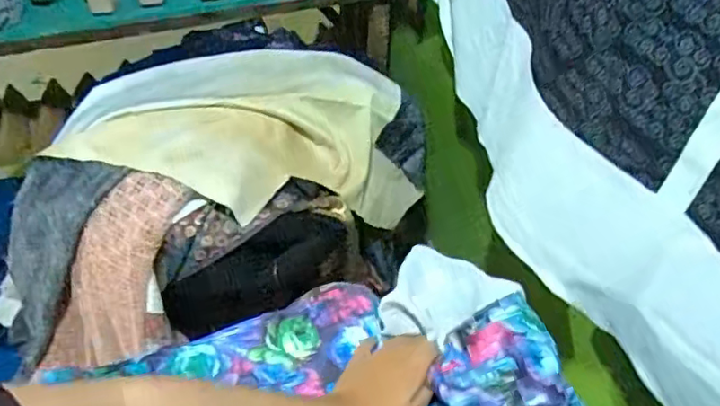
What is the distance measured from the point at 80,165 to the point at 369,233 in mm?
501

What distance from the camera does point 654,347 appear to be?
0.673 m

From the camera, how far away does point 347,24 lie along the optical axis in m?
1.398

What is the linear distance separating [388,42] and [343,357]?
1.043 meters

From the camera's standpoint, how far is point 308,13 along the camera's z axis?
4.262 ft

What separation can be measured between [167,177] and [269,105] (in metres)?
0.186

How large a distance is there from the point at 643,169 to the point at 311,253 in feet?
1.563

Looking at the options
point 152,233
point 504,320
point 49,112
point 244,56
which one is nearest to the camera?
point 504,320

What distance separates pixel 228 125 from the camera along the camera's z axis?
88.1cm

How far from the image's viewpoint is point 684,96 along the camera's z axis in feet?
1.601

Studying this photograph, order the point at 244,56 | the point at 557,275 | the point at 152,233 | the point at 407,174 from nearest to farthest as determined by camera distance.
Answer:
the point at 557,275, the point at 152,233, the point at 244,56, the point at 407,174

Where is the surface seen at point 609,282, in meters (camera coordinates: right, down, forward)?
(0.298, 0.095, 0.700)

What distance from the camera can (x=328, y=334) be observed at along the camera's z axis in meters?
0.617

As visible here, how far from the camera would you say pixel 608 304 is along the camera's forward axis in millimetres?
711

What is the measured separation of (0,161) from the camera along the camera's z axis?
158.6 cm

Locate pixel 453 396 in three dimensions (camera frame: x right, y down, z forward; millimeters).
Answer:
(84, 173, 522)

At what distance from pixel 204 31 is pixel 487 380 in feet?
3.198

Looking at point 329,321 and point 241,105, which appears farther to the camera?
point 241,105

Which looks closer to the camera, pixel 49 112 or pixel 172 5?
pixel 172 5

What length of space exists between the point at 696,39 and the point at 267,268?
60.3 cm

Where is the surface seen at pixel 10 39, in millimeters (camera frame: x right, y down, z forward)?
(-638, -299, 1070)

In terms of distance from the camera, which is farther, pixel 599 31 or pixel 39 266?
pixel 39 266

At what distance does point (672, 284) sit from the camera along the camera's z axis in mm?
622
